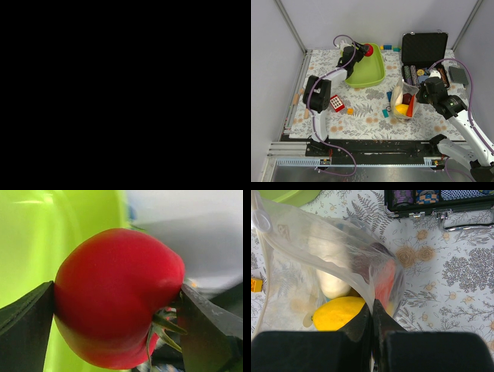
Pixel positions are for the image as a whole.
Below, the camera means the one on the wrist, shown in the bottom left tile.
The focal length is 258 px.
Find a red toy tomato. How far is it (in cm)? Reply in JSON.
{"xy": [117, 293], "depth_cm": 11.9}
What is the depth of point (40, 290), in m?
0.13
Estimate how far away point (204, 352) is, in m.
0.10
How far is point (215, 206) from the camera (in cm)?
38.3
